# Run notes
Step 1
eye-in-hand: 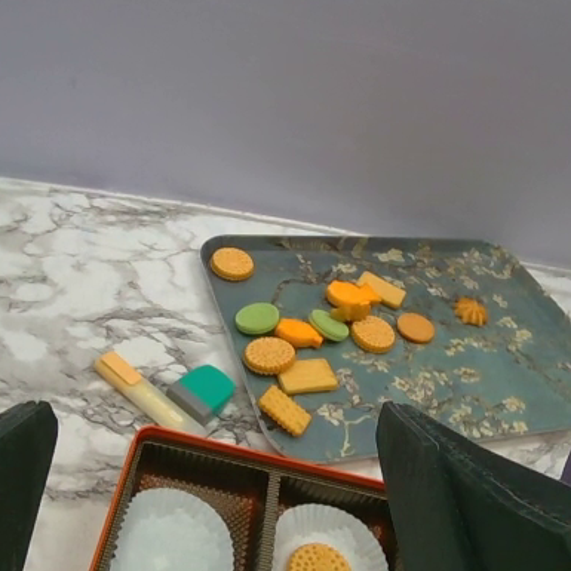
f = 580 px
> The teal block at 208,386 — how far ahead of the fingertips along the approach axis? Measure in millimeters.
Approximately 219 mm.
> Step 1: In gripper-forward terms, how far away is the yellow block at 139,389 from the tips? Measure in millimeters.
Approximately 211 mm.
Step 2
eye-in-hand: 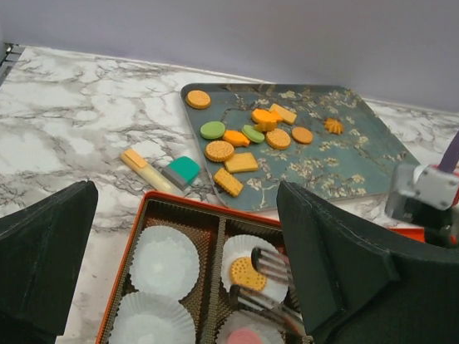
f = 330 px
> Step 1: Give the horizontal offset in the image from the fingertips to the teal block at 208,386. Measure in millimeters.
Left 21 mm.
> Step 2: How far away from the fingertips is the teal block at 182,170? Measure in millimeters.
Approximately 356 mm.
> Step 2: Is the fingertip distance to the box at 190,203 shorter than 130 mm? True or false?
False.
